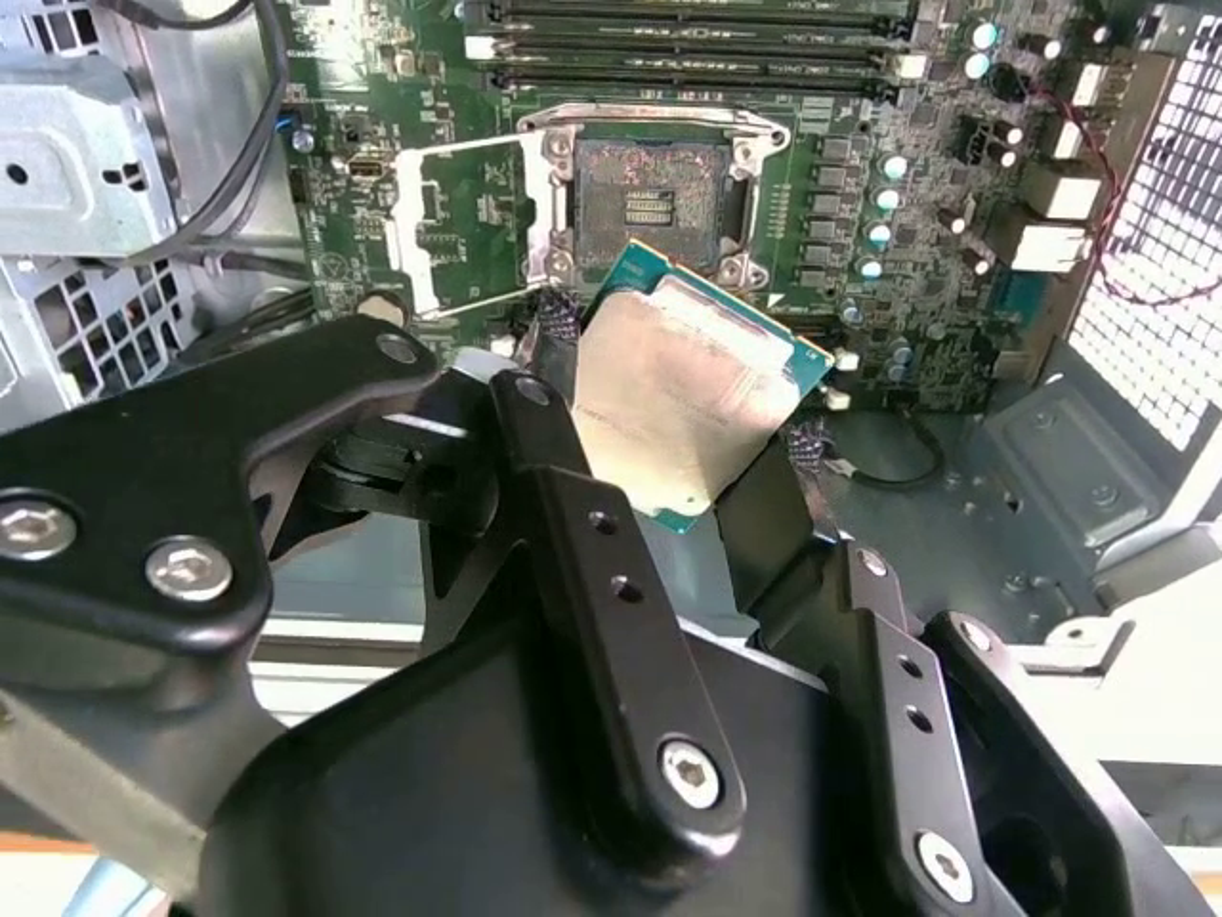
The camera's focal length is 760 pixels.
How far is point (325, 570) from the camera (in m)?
0.256
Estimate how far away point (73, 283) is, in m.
0.268
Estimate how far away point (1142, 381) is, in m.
0.249
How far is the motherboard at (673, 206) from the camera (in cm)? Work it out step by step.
Physical size ≈ 30.1 cm
Edges: (298, 206), (1091, 206)
Size in pixels = 1091 − 298 = 793 px
Depth = focal length × physical size / size in pixels = 760 × 30.1 / 793 = 28.8 cm
